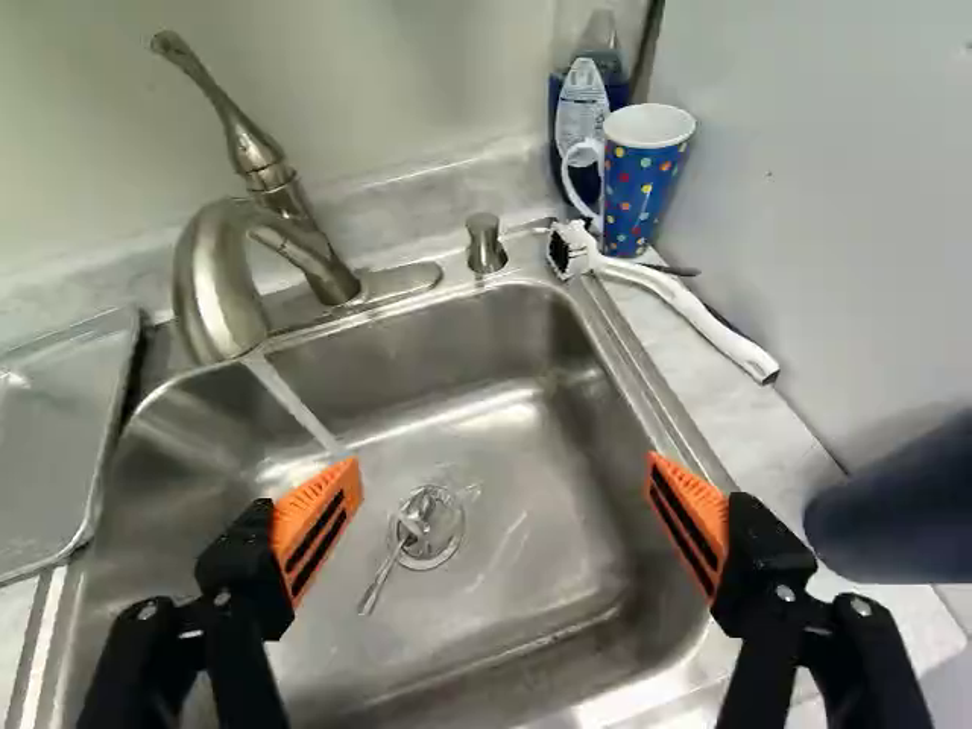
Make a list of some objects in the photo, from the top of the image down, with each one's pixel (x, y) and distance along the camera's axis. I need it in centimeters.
blue dish soap bottle: [594, 82]; 36.8 cm
blue polka dot mug: [643, 149]; 34.4 cm
white dish brush: [571, 251]; 41.5 cm
brushed metal faucet: [217, 309]; 20.6 cm
metal sink strainer: [442, 529]; 51.9 cm
stainless steel sink: [564, 600]; 44.2 cm

